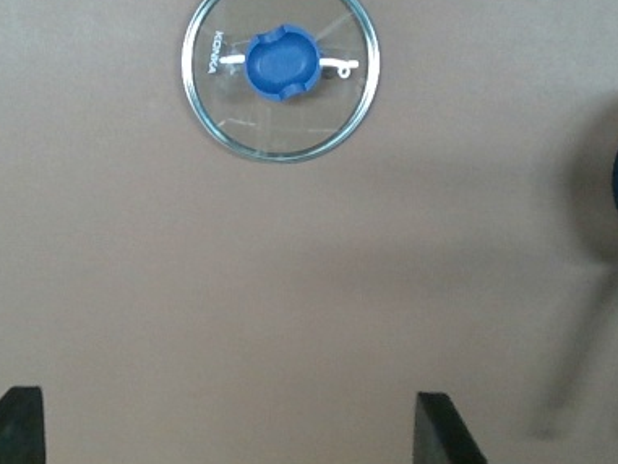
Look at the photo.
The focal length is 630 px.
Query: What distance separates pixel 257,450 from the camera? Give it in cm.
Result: Close to 63.1 cm.
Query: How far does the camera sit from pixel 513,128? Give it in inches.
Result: It's about 22.9 in away.
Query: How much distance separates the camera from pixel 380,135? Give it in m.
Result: Pixel 380,135 sits about 0.573 m away.
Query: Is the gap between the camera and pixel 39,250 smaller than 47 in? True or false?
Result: true
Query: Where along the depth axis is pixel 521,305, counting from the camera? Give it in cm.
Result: Pixel 521,305 sits about 62.2 cm away.
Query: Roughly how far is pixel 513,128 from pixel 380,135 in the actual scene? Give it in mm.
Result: Best guess: 123 mm.
